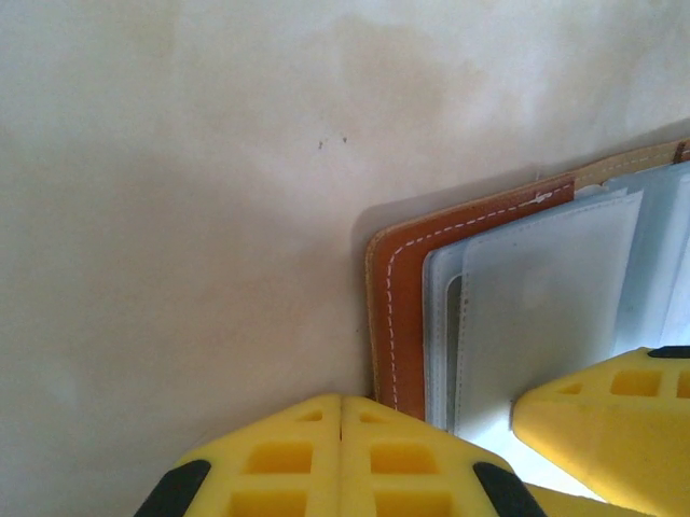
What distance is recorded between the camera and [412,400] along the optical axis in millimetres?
97

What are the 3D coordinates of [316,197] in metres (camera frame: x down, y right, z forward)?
(-0.011, -0.004, 0.075)

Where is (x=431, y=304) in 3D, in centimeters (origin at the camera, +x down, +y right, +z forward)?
(0.9, 1.9, 8.8)

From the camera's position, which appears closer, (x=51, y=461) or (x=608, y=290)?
(x=51, y=461)

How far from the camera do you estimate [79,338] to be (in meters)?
0.063

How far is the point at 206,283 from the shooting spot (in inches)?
2.77

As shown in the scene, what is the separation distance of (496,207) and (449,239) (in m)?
0.014

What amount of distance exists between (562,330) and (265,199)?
9.1cm

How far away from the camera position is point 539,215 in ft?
0.315

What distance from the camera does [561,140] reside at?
10.0cm

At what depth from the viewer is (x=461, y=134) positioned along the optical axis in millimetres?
85

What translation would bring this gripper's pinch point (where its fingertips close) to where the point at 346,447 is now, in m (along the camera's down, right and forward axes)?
(-0.005, 0.001, -0.026)

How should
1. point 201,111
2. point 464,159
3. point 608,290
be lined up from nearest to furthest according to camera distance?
point 201,111 → point 464,159 → point 608,290

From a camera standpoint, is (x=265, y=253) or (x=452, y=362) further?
(x=452, y=362)

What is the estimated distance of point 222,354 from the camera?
0.251ft

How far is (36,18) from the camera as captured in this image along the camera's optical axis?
1.93 inches

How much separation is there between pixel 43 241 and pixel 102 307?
0.013 m

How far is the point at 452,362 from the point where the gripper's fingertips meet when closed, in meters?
0.028

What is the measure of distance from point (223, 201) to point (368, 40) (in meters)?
0.035

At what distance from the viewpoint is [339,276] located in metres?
0.083

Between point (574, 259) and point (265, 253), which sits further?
point (574, 259)

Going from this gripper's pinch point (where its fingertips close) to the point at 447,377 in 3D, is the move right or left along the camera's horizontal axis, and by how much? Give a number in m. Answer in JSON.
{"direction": "right", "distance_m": 0.025}

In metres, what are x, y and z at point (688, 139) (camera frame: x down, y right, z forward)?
(-0.037, 0.105, 0.126)

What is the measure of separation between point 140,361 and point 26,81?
0.141ft

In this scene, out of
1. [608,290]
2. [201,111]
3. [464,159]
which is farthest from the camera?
[608,290]

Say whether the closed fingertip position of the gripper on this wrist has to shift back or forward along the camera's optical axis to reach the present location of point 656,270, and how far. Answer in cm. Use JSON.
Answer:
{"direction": "forward", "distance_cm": 3.6}
